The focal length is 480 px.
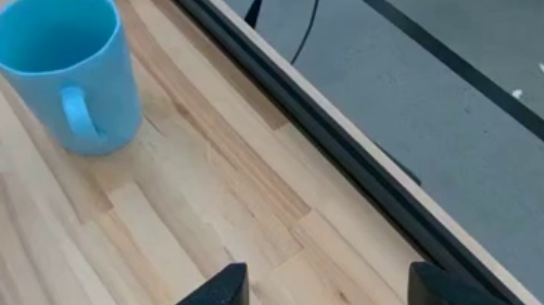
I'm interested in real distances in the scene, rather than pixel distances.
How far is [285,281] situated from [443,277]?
0.244 metres

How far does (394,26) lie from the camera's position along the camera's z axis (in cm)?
182.2

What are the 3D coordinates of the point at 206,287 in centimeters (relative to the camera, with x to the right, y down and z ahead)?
(-1.2, 2.6, 9.0)

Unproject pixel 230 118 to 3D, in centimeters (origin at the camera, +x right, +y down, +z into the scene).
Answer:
(-3.5, -2.8, 41.7)

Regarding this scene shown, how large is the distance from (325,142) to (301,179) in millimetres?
35

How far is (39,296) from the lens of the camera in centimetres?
32.4

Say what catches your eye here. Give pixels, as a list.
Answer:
- blue mug [61,61]

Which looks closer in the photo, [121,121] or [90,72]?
[90,72]

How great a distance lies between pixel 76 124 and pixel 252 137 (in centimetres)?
14.0

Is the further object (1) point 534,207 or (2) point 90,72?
(1) point 534,207

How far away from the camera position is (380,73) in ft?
5.498

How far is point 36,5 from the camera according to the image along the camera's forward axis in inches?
14.26

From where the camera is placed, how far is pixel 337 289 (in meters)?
0.325

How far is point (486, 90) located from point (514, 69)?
0.158 meters

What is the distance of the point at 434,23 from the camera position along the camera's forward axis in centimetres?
183.0

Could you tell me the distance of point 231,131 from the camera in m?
0.409

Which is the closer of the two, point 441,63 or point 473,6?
point 441,63

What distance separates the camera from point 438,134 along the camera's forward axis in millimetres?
1515
